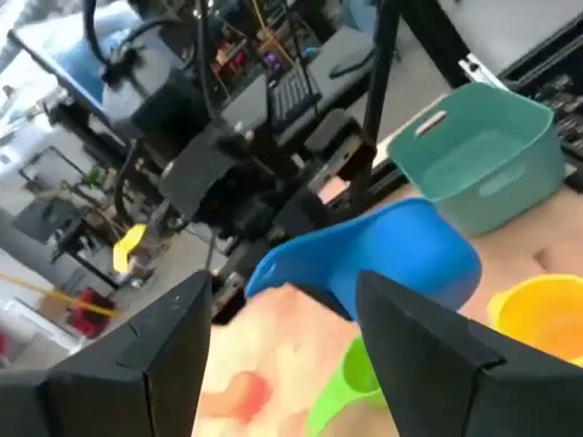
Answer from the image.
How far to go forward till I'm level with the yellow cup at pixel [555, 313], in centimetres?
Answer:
About 17.3 cm
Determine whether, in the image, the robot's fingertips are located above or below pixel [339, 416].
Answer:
Above
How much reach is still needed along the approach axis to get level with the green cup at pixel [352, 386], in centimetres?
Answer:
About 20.9 cm
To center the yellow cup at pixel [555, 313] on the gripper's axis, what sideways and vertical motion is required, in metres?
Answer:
0.234 m right; 0.120 m down
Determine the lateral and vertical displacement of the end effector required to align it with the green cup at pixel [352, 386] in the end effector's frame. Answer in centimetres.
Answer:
9.0 cm right; 22.6 cm down
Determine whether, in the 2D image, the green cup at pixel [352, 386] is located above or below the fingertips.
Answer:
Below
